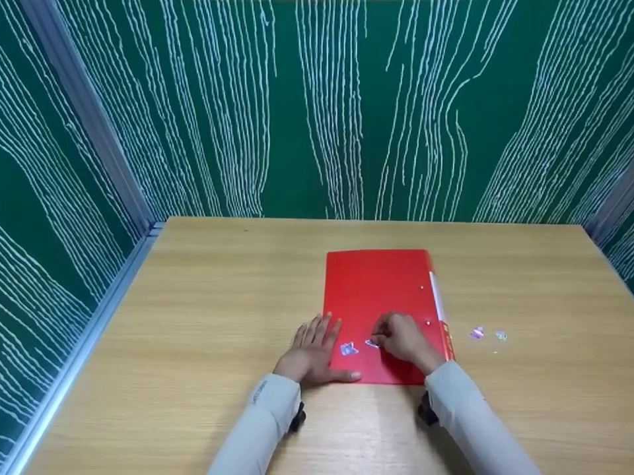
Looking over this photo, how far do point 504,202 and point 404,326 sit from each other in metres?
0.49

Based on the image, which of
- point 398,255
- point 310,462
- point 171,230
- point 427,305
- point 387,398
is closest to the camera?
point 310,462

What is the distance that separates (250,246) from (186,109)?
1.082 feet

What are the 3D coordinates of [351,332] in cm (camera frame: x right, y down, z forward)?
(6.7, 18.5, 67.8)

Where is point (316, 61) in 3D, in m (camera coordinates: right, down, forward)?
(0.000, -0.326, 0.651)

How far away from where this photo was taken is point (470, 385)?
476mm

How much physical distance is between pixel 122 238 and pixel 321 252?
508mm

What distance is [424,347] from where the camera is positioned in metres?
0.56

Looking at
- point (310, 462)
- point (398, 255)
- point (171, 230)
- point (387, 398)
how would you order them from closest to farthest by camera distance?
point (310, 462)
point (387, 398)
point (398, 255)
point (171, 230)

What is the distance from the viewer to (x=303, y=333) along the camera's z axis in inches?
26.57

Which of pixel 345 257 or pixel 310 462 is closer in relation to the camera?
pixel 310 462

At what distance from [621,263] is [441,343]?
1.853 feet

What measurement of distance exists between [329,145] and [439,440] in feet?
1.96

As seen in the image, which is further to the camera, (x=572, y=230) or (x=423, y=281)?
(x=572, y=230)

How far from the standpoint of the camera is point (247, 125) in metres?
0.76

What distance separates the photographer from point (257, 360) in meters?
0.64

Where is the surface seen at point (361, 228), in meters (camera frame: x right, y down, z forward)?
(0.117, -0.024, 0.910)

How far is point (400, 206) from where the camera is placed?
89.5 centimetres

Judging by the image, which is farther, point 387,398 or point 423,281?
point 423,281

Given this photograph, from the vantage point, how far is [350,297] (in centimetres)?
74.0

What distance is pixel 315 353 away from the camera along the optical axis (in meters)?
0.59

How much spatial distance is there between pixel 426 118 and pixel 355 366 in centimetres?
51.2

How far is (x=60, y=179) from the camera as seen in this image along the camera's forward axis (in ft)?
2.30
